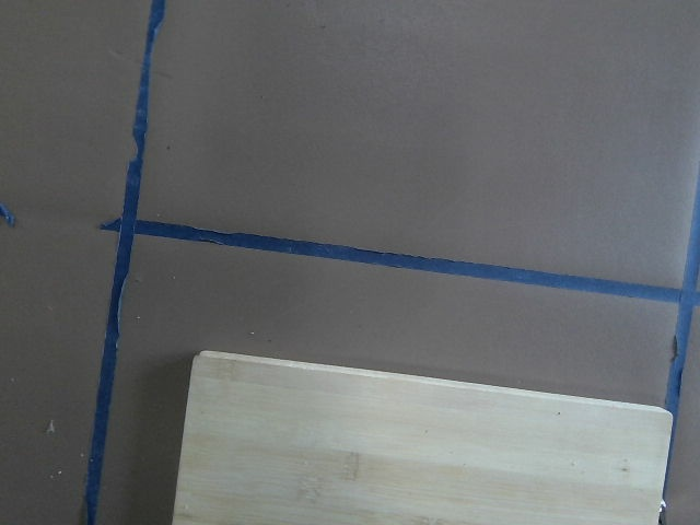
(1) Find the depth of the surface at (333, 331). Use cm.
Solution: 36.0 cm
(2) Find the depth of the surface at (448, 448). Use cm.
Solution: 34.9 cm
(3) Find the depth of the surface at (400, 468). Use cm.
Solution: 34.8 cm
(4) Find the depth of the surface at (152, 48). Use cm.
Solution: 35.6 cm
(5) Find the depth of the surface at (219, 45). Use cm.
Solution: 35.7 cm
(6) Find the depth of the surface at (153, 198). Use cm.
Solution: 35.7 cm
